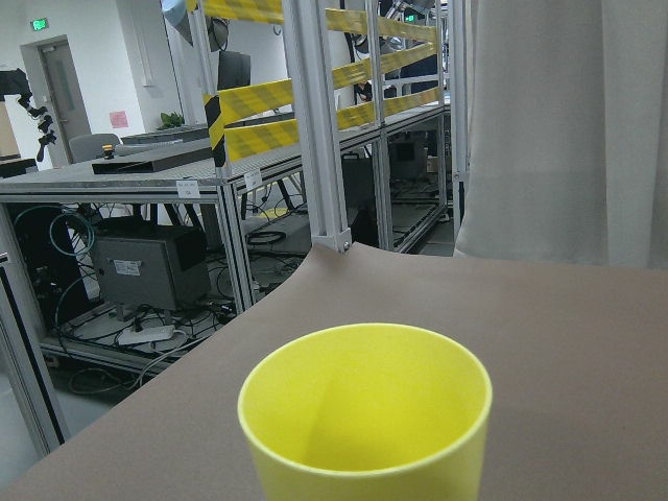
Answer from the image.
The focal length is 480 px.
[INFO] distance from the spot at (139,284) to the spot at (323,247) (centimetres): 172.4
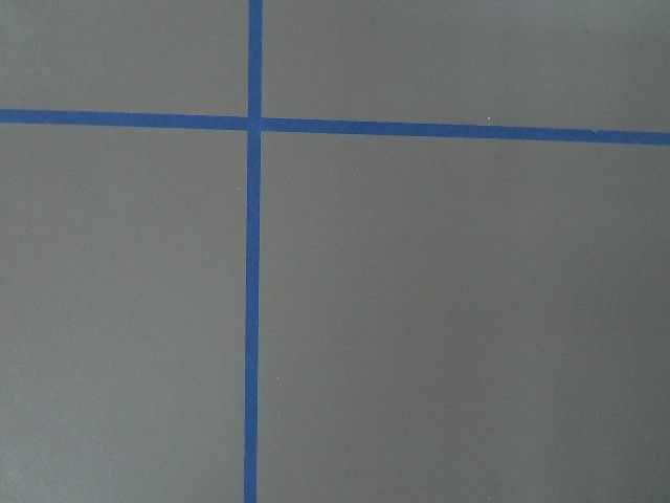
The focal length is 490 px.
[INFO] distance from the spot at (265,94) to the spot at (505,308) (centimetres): 25.3
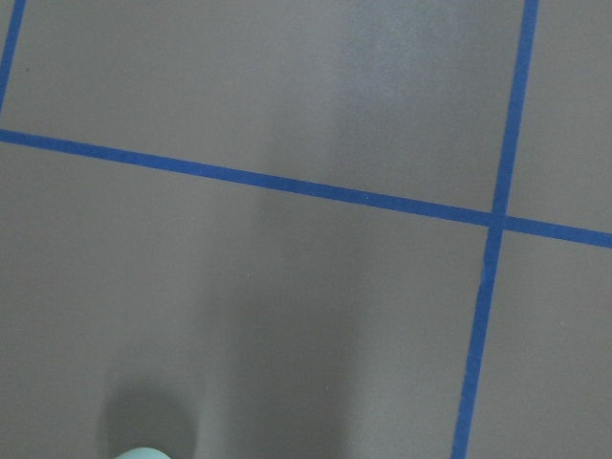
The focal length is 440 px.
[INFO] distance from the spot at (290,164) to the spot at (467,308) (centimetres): 16.4
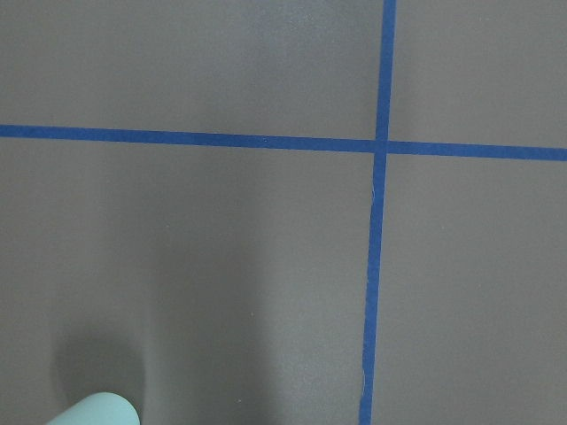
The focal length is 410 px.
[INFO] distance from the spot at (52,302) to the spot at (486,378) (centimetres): 36.4
